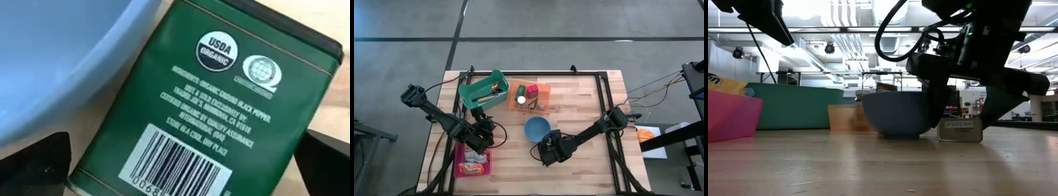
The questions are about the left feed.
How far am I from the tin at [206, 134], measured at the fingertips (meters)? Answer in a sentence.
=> The distance separating the tin at [206, 134] from the fingertips is 0.015m.
